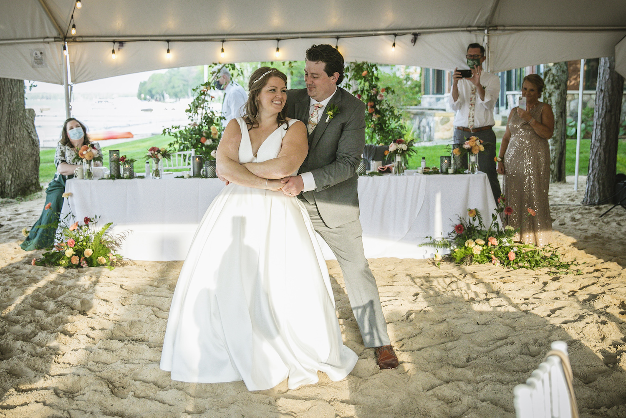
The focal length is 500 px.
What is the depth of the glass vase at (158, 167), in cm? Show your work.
Opposite edges: (157, 158), (157, 178)
Physical size ≈ 21.7 cm
Size in pixels = 178 − 158 = 20 px
Depth = focal length × physical size / size in pixels = 500 × 21.7 / 20 = 542.5 cm
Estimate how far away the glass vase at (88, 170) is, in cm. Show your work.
Opposite edges: (87, 160), (88, 179)
Physical size ≈ 20.2 cm
Size in pixels = √((88 − 87)² + (179 − 160)²) = 19 px
Depth = focal length × physical size / size in pixels = 500 × 20.2 / 19 = 531.6 cm
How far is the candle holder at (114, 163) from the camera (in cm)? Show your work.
Opposite edges: (114, 149), (115, 178)
Physical size ≈ 29.9 cm
Size in pixels = √((115 − 114)² + (178 − 149)²) = 29 px
Depth = focal length × physical size / size in pixels = 500 × 29.9 / 29 = 515.5 cm
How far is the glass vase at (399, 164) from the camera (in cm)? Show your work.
Opposite edges: (398, 154), (398, 175)
Physical size ≈ 22.4 cm
Size in pixels = 175 − 154 = 21 px
Depth = focal length × physical size / size in pixels = 500 × 22.4 / 21 = 533.3 cm
